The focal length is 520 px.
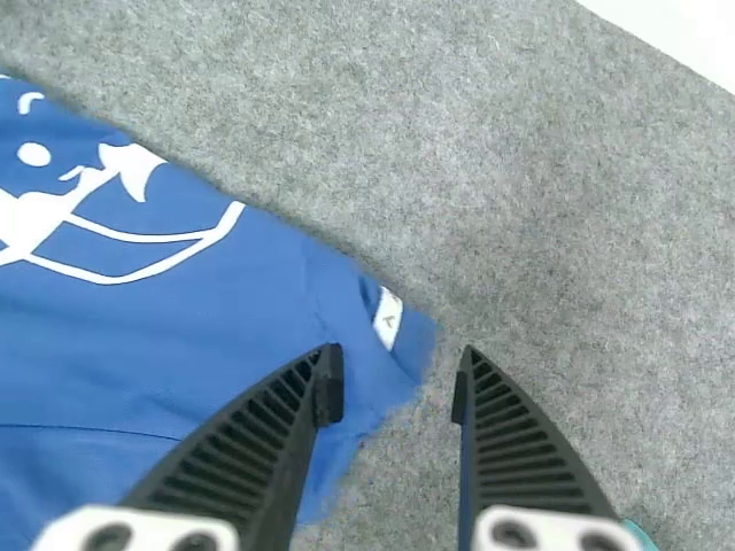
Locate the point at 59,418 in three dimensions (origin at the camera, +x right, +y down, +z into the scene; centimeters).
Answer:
(-12.9, 5.7, 20.9)

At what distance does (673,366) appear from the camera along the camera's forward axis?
27.7cm

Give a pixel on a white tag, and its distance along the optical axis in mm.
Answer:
(387, 318), 231 mm

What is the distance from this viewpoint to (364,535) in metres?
0.235

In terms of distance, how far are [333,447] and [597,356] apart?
0.467 feet

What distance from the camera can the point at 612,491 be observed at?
0.265m

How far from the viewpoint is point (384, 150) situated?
0.250 meters

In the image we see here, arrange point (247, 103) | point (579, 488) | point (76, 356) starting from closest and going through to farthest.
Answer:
point (579, 488) < point (76, 356) < point (247, 103)

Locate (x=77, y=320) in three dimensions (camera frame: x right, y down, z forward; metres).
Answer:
(-0.123, 0.018, 0.212)

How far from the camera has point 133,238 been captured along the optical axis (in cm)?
22.0

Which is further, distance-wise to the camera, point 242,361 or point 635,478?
point 635,478

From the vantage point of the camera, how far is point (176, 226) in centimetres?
22.4

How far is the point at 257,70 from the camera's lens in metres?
0.240

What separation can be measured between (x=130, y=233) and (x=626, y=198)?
0.245 m

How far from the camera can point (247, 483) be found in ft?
0.284

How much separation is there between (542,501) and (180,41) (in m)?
0.236

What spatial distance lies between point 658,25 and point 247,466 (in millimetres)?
307

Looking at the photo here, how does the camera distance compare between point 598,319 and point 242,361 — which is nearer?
point 242,361
